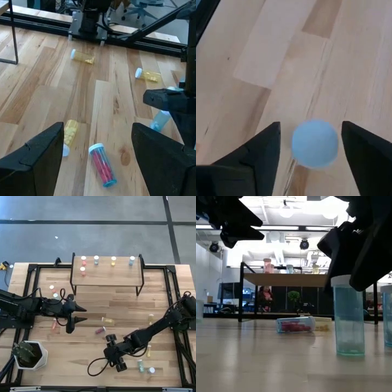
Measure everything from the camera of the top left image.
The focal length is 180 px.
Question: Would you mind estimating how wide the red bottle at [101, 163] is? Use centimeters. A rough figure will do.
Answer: 2 centimeters

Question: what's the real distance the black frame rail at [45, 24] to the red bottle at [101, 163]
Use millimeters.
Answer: 495 millimeters

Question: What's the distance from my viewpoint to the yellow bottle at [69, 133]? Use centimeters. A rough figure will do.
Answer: 32 centimeters

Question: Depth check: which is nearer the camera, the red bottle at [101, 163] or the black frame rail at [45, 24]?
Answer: The red bottle

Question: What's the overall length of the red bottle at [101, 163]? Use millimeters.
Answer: 65 millimeters

